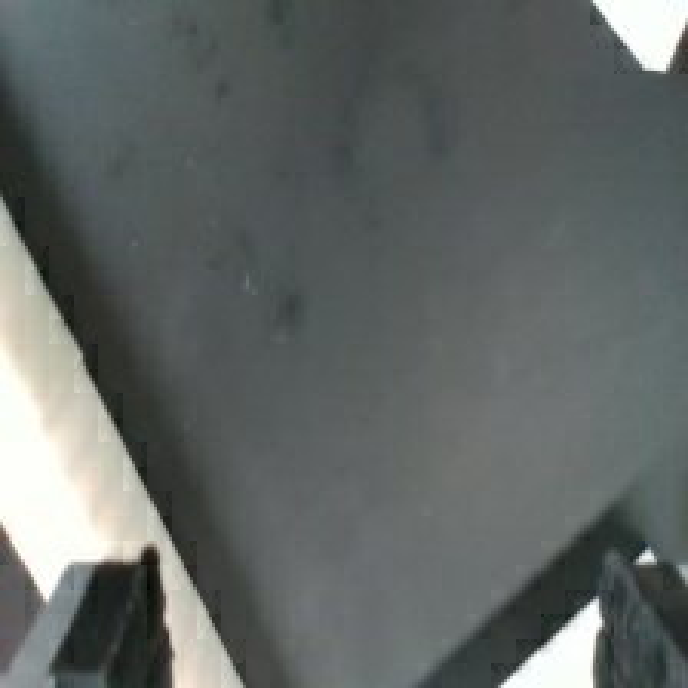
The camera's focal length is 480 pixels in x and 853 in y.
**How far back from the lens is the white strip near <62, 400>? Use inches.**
about 5.7in

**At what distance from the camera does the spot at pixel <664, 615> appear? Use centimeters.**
about 7.3cm

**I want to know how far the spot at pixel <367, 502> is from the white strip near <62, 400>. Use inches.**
about 4.0in

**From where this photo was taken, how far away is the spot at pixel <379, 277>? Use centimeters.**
about 16.4cm

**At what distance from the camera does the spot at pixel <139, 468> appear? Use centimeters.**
about 17.2cm

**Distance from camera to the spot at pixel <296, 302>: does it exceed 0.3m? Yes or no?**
no

